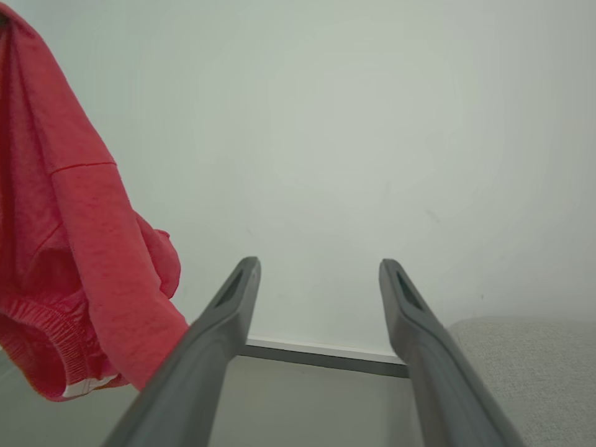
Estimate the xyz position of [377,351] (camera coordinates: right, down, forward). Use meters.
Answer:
(0.211, 0.341, 0.773)

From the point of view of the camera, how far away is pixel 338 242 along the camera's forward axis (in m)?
0.720

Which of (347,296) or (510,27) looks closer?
(510,27)

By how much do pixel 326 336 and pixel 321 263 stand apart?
213mm

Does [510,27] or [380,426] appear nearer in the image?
[510,27]

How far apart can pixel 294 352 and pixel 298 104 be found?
629mm

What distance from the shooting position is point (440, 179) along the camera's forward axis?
0.628 metres

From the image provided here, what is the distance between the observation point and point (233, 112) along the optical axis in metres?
0.703

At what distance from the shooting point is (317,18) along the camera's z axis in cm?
61.2

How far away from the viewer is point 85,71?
0.764 meters

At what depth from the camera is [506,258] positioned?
632mm

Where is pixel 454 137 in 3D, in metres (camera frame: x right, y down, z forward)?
(0.315, -0.174, 0.602)

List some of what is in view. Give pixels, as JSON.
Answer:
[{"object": "hanging garment", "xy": [38, 249]}]

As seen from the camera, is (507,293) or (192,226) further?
(192,226)

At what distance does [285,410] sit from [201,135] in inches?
26.60

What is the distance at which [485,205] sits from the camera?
2.024ft

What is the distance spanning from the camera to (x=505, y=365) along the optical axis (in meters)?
0.340

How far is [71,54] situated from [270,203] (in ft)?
1.907
